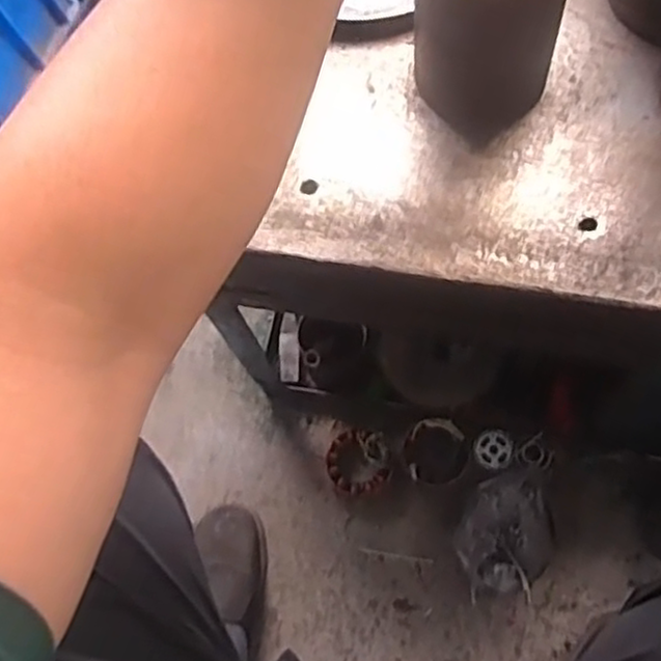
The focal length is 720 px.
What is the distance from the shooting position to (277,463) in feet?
3.127

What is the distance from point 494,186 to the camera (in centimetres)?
56.7

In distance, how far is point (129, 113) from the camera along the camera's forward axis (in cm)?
23.8

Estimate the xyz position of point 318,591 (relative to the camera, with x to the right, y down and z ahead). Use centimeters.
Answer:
(-1.2, 32.1, 89.4)

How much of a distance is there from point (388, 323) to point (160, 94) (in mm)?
632

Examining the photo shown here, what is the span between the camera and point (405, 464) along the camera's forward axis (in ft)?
2.949

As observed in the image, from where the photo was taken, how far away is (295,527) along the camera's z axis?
924mm

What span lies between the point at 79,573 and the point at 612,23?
0.608 meters

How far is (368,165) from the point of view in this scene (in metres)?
0.586

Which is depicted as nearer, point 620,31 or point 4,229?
point 4,229

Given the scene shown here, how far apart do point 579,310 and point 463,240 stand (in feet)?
0.662

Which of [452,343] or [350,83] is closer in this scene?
[350,83]

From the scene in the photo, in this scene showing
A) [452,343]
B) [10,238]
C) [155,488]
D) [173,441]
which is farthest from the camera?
[173,441]

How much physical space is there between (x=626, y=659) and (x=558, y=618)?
441mm

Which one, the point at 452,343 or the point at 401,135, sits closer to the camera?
the point at 401,135

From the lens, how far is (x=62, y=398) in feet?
0.755

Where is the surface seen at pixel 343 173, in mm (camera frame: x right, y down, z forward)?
(13, -129, 584)

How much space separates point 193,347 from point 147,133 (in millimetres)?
796

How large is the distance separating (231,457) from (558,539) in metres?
0.431

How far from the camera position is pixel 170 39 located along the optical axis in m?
0.248

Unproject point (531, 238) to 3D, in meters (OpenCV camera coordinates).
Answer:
(0.158, -0.073, 0.546)

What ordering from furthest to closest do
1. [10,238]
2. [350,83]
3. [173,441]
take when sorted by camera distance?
[173,441], [350,83], [10,238]

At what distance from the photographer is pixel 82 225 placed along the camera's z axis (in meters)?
0.229
